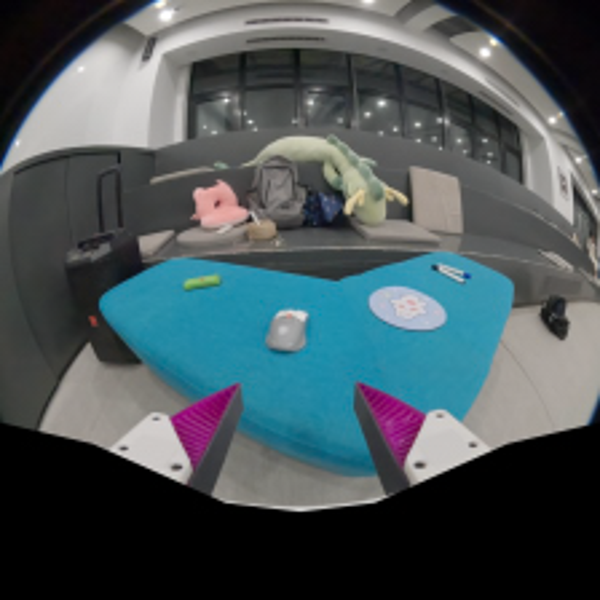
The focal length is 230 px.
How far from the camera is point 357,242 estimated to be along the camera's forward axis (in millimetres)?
1056

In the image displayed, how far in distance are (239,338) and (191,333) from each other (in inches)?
4.42

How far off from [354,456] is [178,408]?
725 mm

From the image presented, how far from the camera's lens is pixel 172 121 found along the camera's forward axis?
5.703 ft

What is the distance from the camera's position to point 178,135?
1928 mm

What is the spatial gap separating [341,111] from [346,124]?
21.3 cm

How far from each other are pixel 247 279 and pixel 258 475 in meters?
0.600

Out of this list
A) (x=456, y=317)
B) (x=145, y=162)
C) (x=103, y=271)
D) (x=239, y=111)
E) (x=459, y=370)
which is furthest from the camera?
(x=239, y=111)

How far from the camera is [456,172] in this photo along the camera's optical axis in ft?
5.784

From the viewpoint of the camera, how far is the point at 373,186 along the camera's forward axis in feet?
3.542

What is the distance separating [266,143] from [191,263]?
1.437 m

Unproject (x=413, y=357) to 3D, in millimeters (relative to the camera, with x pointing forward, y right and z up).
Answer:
(375, 202, -104)

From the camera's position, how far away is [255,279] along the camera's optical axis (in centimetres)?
69.1

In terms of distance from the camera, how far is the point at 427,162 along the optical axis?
1.736 meters

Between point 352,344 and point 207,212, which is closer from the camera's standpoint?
point 352,344

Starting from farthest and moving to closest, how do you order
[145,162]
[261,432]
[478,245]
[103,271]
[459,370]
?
[145,162] → [478,245] → [103,271] → [459,370] → [261,432]

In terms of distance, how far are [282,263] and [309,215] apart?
495mm

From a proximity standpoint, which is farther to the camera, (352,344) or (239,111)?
(239,111)

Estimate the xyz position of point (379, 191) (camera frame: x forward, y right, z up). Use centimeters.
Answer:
(107.3, 40.6, 55.4)

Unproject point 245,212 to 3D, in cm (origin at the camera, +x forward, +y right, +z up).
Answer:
(126.1, -31.7, 49.4)

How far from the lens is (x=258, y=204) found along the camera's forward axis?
1.249 m

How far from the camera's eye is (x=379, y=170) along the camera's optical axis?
4.406 feet

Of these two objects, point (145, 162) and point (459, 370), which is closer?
point (459, 370)
